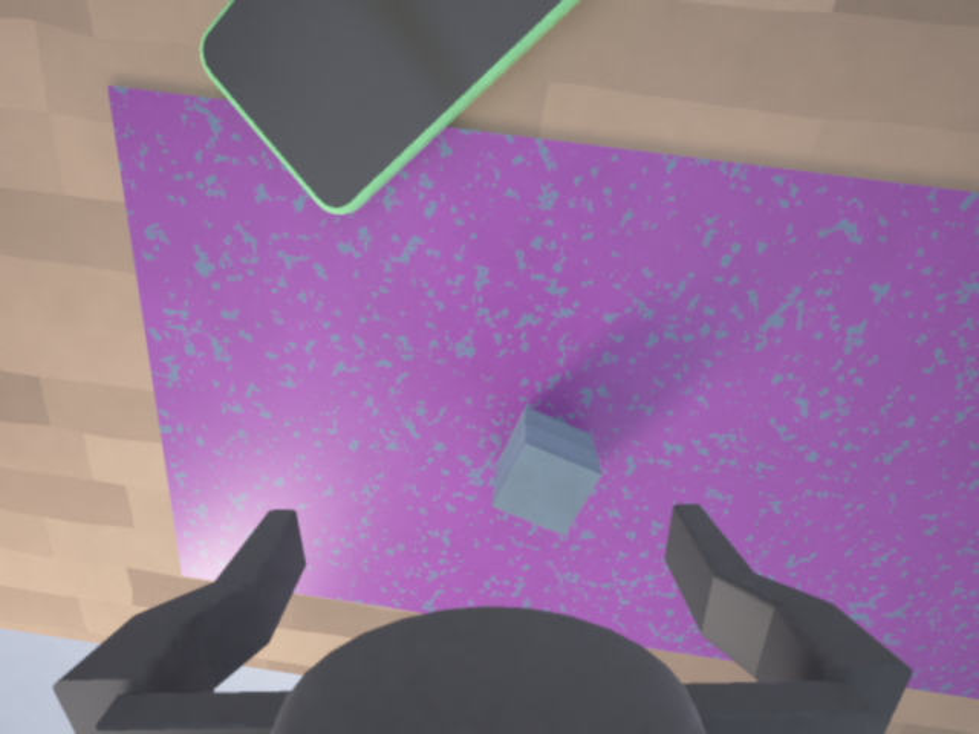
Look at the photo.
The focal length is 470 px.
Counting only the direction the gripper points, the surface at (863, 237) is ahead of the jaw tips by 5.8 cm.
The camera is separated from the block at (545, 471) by 16.8 cm.
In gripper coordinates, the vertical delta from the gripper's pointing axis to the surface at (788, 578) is 7.5 cm down.
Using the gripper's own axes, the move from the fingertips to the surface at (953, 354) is 17.3 cm to the right, 3.5 cm up and 5.4 cm forward.
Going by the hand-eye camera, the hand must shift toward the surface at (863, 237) up.
